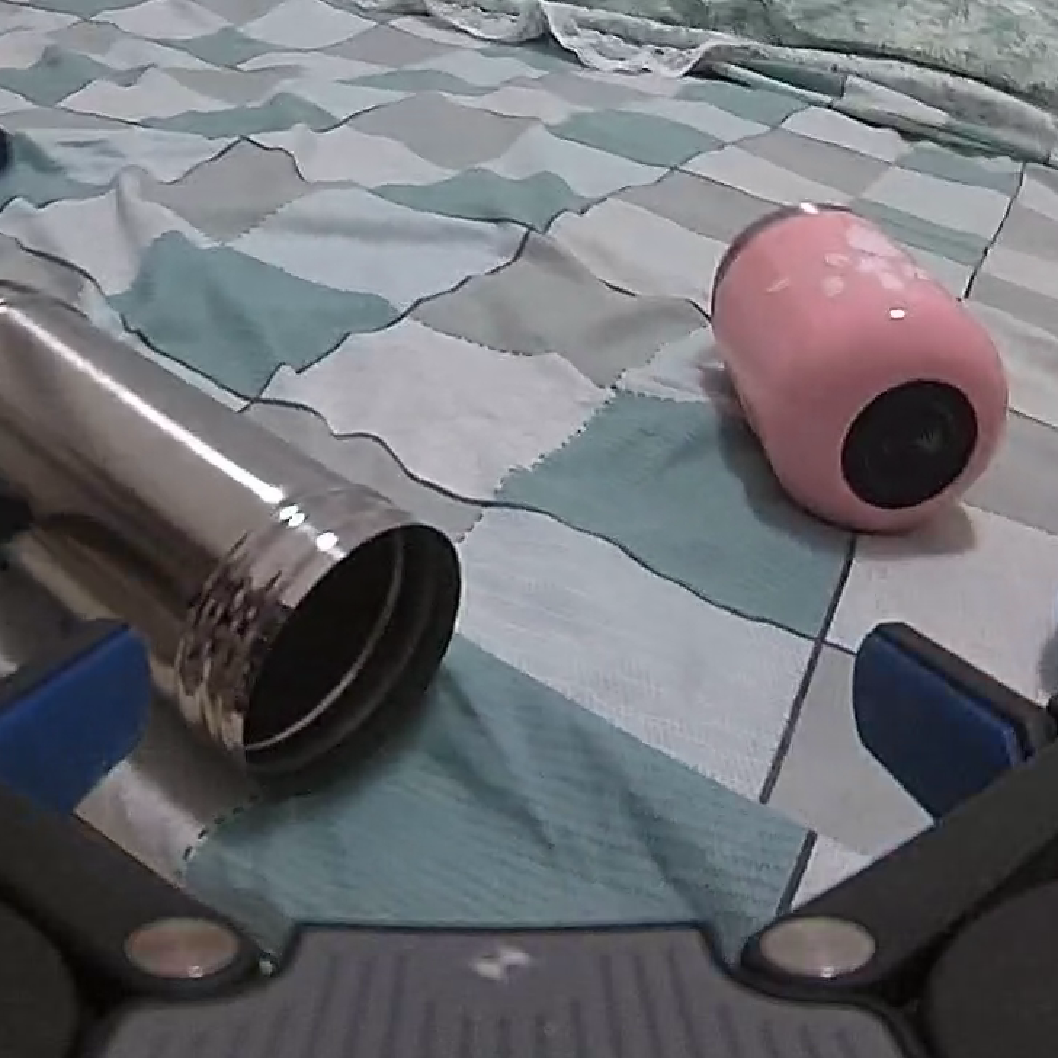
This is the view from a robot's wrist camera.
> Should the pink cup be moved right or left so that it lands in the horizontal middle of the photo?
left
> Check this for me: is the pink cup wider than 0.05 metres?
yes
